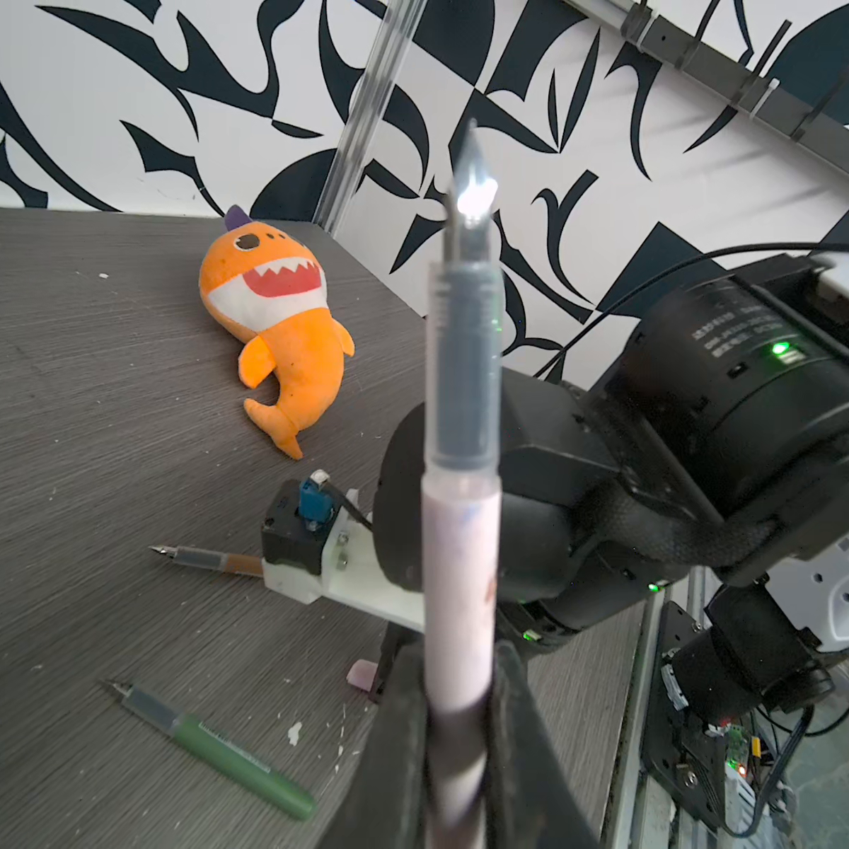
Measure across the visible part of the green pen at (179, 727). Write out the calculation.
Real span ≈ 12.2 cm
Endpoints: (108, 680), (311, 813)
Apparent span = sqrt((311 - 108)^2 + (813 - 680)^2) = 243 px
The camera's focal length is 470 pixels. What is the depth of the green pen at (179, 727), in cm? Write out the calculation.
Distance from the camera = focal length * real span / apparent span = 470 * 12.2 / 243 = 23.6 cm
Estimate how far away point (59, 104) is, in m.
0.475
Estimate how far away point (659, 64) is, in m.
0.589
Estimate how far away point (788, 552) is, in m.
0.143
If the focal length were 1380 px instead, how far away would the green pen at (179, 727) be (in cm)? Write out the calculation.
Distance from the camera = focal length * real span / apparent span = 1380 * 12.2 / 243 = 69.3 cm
